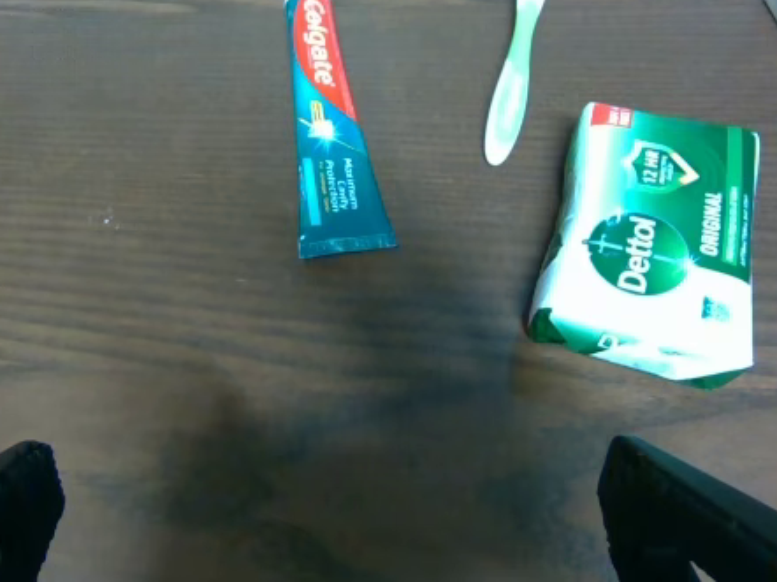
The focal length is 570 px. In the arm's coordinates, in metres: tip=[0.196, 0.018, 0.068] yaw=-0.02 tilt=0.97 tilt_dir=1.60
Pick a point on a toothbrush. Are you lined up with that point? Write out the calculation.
Toothbrush: at (508, 101)
Spot straight below the gripper: (331, 518)
Offset right in the picture ≈ 0.072 m
Offset up in the picture ≈ 0.150 m
Picture right, in the arm's axes = (cos(yaw), sin(yaw)) = (cos(-0.02), sin(-0.02)) = (1.000, -0.020)
Picture up, in the arm's axes = (-sin(yaw), cos(yaw)) = (0.020, 1.000)
Move = offset right × picture right + offset up × picture up = 0.072 × (1.000, -0.020) + 0.150 × (0.020, 1.000) = (0.075, 0.149) m
New position = tip + move = (0.196, 0.018) + (0.075, 0.149) = (0.271, 0.167) m
Length of the move = √(0.075² + 0.149²) = 0.167 m
Lined up (within 0.02 m)? 0.167 ≥ 0.02, so no
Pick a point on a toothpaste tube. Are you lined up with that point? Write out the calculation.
Toothpaste tube: at (343, 222)
Spot straight below the gripper: (331, 518)
Offset right in the picture ≈ 0.006 m
Offset up in the picture ≈ 0.095 m
Picture right, in the arm's axes = (cos(yaw), sin(yaw)) = (cos(-0.02), sin(-0.02)) = (1.000, -0.020)
Picture up, in the arm's axes = (-sin(yaw), cos(yaw)) = (0.020, 1.000)
Move = offset right × picture right + offset up × picture up = 0.006 × (1.000, -0.020) + 0.095 × (0.020, 1.000) = (0.008, 0.095) m
New position = tip + move = (0.196, 0.018) + (0.008, 0.095) = (0.204, 0.113) m
Length of the move = √(0.008² + 0.095²) = 0.095 m
Lined up (within 0.02 m)? 0.095 ≥ 0.02, so no
